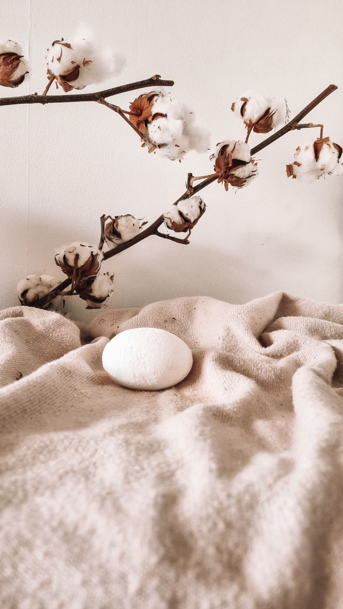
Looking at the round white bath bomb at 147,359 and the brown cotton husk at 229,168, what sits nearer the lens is the round white bath bomb.
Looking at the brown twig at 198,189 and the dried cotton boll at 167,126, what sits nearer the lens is the dried cotton boll.
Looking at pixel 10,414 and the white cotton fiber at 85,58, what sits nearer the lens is pixel 10,414.
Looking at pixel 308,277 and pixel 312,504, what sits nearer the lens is pixel 312,504.
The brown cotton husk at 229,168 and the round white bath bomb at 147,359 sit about 19.6 cm from each other.
